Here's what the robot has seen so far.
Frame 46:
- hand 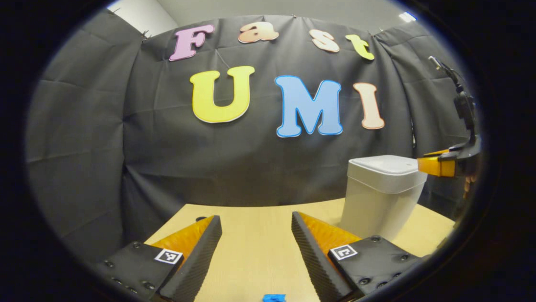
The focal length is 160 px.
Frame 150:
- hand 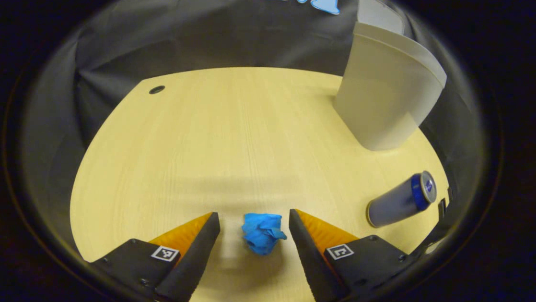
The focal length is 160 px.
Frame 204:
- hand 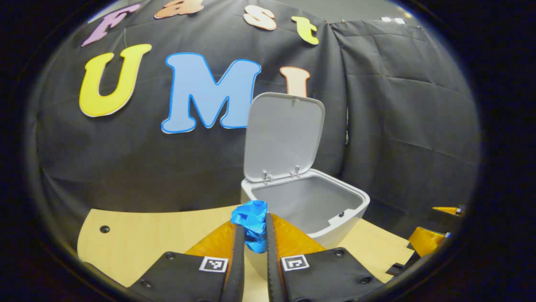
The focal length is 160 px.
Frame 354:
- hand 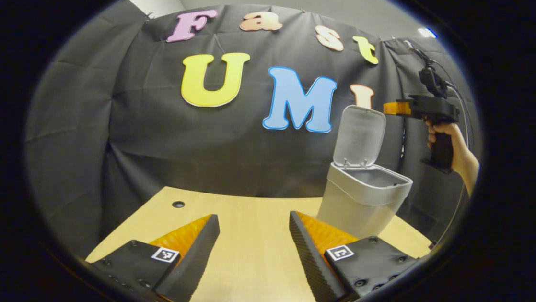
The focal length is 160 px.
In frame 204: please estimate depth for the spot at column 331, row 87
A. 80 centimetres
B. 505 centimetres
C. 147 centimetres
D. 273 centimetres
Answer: A
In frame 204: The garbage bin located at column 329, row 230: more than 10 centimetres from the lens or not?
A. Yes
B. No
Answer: A
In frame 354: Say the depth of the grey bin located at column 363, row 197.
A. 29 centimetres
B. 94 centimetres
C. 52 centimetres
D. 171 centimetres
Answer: A
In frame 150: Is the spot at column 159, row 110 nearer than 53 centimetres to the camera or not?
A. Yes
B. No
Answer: A
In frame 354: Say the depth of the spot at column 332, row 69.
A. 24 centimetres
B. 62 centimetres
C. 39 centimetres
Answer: B
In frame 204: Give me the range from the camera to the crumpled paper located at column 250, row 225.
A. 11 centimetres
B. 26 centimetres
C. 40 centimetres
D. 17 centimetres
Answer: A
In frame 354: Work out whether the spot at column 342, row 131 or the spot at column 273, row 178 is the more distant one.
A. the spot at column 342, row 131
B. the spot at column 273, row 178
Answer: B
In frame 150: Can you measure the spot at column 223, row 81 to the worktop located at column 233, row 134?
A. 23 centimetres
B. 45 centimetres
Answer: A
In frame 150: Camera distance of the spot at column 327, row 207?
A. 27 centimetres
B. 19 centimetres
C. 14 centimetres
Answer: B
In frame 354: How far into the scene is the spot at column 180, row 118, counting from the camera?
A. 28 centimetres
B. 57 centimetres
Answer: B
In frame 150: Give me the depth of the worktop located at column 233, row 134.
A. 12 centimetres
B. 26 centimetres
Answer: B
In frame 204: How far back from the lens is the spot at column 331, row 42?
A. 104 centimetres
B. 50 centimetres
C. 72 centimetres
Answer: C
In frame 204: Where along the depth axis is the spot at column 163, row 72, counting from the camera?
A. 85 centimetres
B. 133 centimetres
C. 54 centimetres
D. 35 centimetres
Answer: D
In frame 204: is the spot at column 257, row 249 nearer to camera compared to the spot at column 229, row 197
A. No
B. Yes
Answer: B
